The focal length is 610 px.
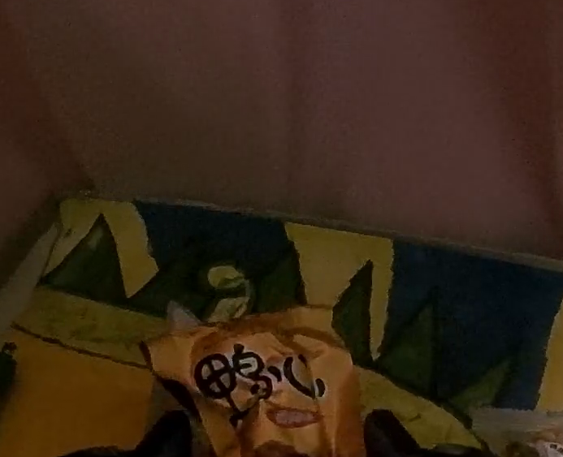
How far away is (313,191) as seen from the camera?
0.311 metres

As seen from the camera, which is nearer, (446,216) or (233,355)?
(233,355)

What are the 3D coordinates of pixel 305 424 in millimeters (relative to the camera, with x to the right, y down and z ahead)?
(6, 47, 140)

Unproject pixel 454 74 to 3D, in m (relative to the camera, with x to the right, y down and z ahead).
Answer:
(0.082, -0.075, 0.273)

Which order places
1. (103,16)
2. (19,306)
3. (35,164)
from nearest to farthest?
(103,16)
(19,306)
(35,164)

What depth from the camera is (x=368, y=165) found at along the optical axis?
303mm

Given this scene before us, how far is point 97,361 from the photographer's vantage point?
0.811ft

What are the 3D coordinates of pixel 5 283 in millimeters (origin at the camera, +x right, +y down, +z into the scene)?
(-128, 24, 257)

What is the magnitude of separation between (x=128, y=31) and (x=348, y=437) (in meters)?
0.187

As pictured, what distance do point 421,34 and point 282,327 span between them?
0.174 meters

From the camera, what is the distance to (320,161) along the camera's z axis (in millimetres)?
304

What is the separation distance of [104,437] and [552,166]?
0.243 meters

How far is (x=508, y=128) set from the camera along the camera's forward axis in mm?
280

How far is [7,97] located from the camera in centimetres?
25.8

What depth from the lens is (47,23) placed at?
0.226 meters

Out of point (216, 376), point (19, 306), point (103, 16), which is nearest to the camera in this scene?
point (216, 376)

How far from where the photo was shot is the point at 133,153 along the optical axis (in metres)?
0.288

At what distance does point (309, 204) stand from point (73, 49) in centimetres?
14.3

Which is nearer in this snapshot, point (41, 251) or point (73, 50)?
point (73, 50)

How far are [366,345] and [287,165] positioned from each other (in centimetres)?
9.8

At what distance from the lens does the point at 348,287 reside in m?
0.292

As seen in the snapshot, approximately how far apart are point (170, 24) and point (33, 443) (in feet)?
0.591
